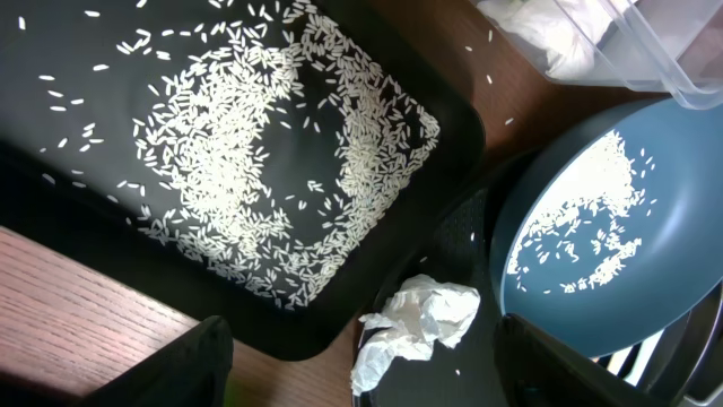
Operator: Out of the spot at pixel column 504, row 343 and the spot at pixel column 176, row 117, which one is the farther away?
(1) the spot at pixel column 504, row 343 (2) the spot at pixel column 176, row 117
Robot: 2
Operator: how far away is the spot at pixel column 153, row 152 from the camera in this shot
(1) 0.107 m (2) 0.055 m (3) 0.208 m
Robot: 3
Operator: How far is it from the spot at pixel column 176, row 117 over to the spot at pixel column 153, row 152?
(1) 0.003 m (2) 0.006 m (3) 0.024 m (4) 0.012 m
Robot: 3
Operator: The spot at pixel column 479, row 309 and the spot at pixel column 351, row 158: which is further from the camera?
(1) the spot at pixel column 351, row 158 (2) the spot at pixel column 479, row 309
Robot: 2
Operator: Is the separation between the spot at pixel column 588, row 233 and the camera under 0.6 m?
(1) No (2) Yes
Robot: 2
